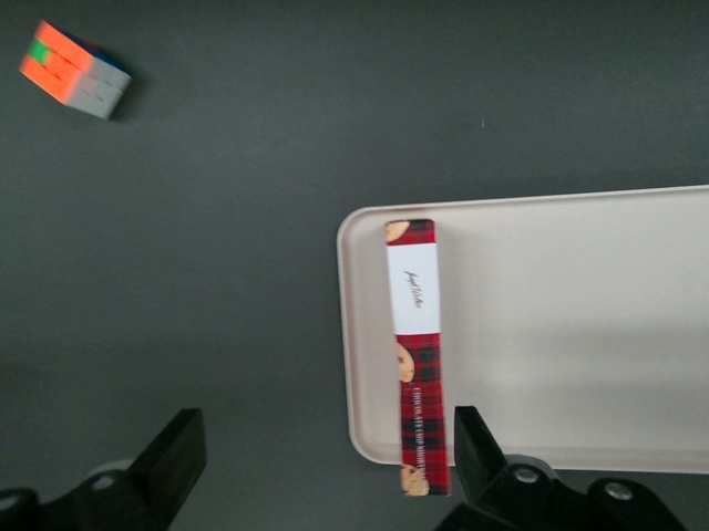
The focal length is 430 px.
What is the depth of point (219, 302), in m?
0.450
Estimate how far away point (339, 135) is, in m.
0.412
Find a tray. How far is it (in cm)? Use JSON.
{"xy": [575, 331], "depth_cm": 39.6}
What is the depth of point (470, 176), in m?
0.397
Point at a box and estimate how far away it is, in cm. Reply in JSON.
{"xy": [419, 352], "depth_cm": 33.9}
